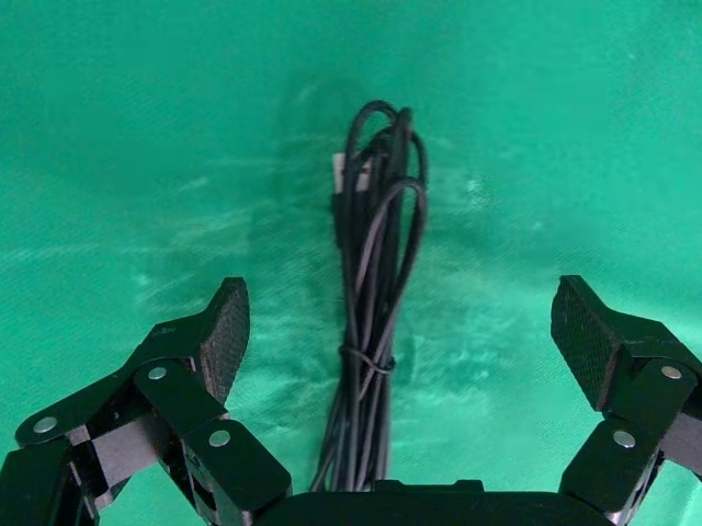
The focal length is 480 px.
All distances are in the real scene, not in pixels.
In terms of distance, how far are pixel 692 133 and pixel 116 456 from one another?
0.706 feet

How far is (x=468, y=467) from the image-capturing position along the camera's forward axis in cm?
18.9

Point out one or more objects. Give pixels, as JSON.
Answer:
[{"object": "thin black tied cable", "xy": [376, 285]}]

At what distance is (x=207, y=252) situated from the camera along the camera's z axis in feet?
0.516

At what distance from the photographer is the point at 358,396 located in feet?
0.550

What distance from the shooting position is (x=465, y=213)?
0.554 feet

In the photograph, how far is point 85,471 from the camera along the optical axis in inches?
3.52

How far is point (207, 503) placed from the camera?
0.083 metres

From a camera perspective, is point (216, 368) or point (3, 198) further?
point (3, 198)

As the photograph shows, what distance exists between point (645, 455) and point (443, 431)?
0.381ft

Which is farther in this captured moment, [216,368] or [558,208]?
[558,208]

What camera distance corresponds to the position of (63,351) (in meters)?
0.156

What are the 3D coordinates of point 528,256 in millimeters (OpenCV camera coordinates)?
(66, -2, 176)

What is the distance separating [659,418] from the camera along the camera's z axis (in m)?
0.082

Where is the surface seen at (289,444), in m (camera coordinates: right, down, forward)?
(-0.022, 0.066, 0.174)

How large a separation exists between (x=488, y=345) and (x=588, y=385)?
5.9cm

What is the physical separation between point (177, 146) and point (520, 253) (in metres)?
0.124
